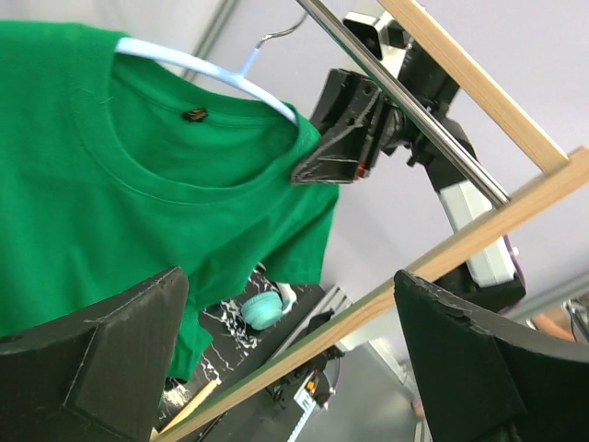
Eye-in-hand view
Operator: Point to the shirt.
Robot: 138,184
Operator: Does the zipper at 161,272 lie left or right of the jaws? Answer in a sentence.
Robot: I can't spot any zipper.
